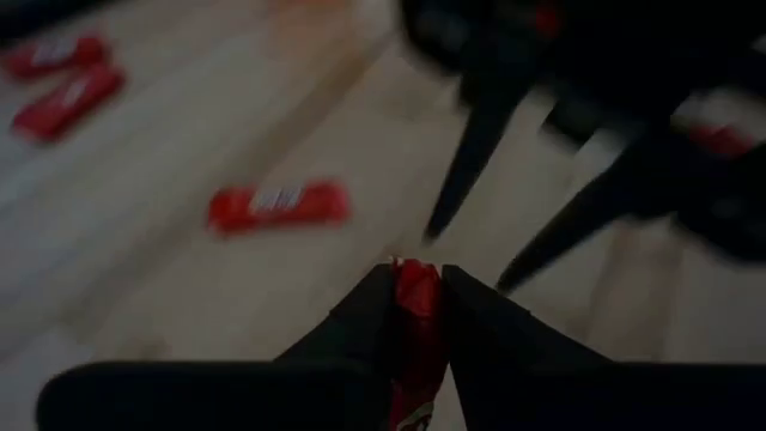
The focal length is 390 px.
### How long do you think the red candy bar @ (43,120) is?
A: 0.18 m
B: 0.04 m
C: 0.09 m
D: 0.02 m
C

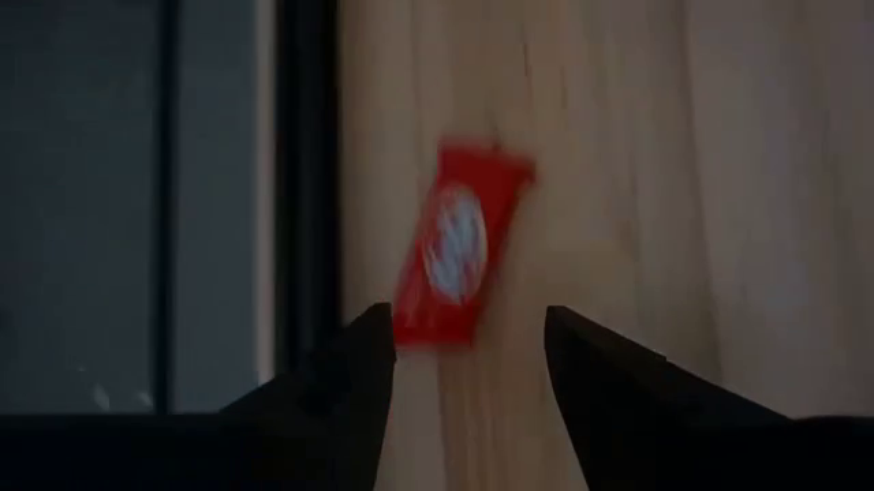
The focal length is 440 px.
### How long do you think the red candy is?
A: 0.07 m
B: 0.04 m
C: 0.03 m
A

